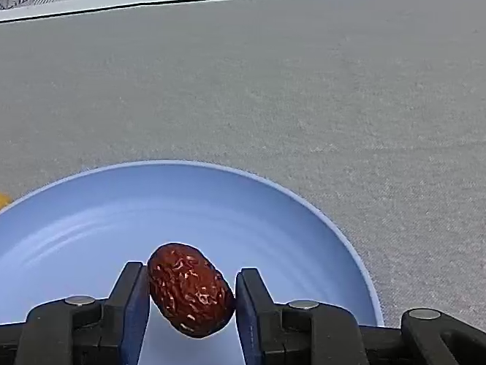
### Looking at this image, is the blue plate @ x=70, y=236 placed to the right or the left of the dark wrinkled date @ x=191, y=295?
left

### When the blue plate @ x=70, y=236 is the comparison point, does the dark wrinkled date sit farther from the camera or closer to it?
closer

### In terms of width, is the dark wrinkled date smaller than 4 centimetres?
yes

